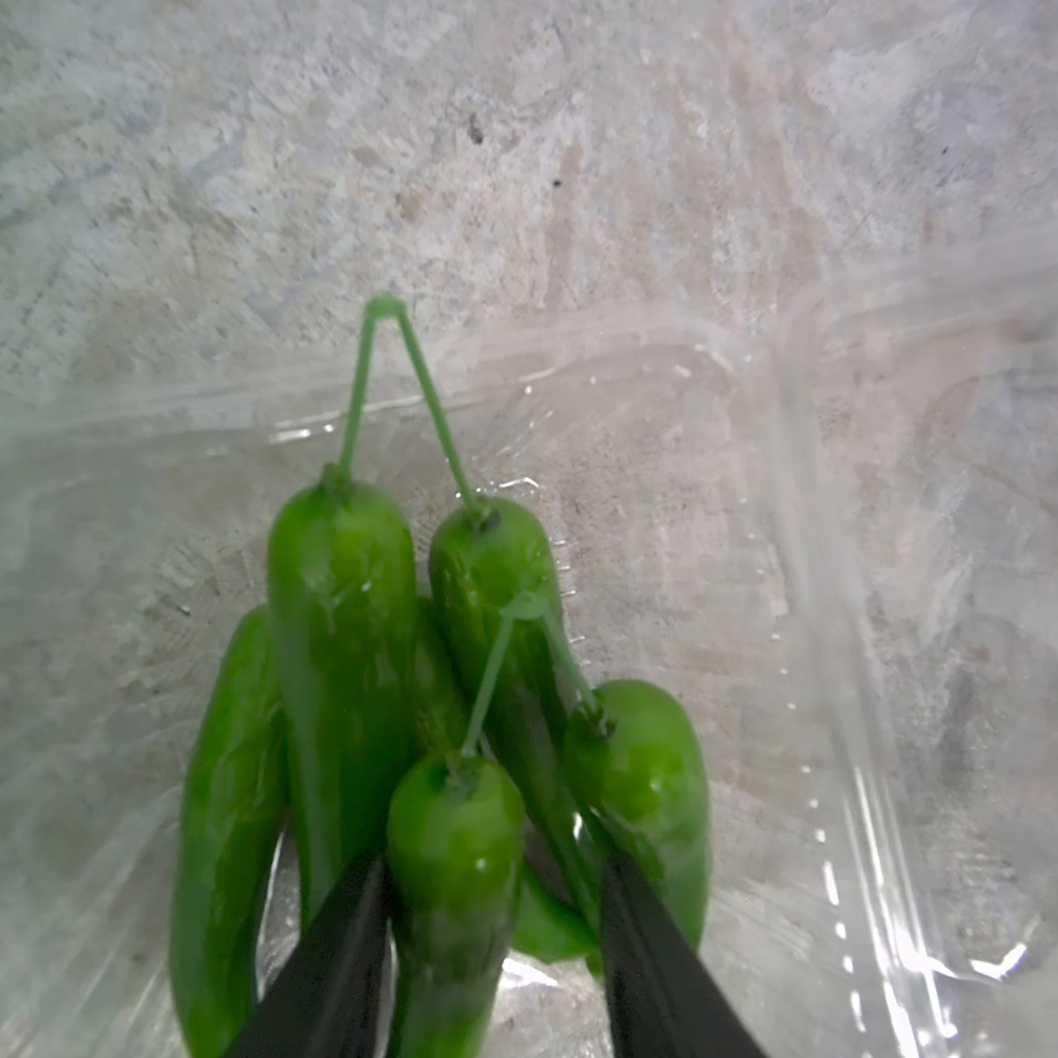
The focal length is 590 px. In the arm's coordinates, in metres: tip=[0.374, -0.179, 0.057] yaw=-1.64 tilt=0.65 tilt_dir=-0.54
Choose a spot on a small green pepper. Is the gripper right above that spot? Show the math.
Small green pepper: at (234, 780)
Going straight down, the gripper lands at: (495, 873)
Error right in the image: about -0.040 m
Error up in the image: about 0.014 m
Image right, in the arm's axes = (cos(yaw), sin(yaw)) = (cos(-1.64), sin(-1.64)) = (-0.069, -0.998)
Image up, in the arm's axes = (-sin(yaw), cos(yaw)) = (0.998, -0.069)
Move = error right * image right + error up * image up = -0.040 * (-0.069, -0.998) + 0.014 * (0.998, -0.069) = (0.017, 0.039) m
New position = tip + move = (0.374, -0.179) + (0.017, 0.039) = (0.391, -0.140) m
Length of the move = sqrt(0.017^2 + 0.039^2) = 0.043 m
Lined up (within 0.02 m)? 0.043 >= 0.02, so no
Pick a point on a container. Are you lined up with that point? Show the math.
Container: at (998, 651)
Going straight down, the gripper lands at: (495, 873)
Error right in the image: about 0.183 m
Error up in the image: about 0.025 m
Image right, in the arm's axes = (cos(yaw), sin(yaw)) = (cos(-1.64), sin(-1.64)) = (-0.069, -0.998)
Image up, in the arm's axes = (-sin(yaw), cos(yaw)) = (0.998, -0.069)
Move = error right * image right + error up * image up = 0.183 * (-0.069, -0.998) + 0.025 * (0.998, -0.069) = (0.012, -0.184) m
New position = tip + move = (0.374, -0.179) + (0.012, -0.184) = (0.386, -0.363) m
Length of the move = sqrt(0.012^2 + (-0.184)^2) = 0.184 m
Lined up (within 0.02 m)? 0.184 >= 0.02, so no
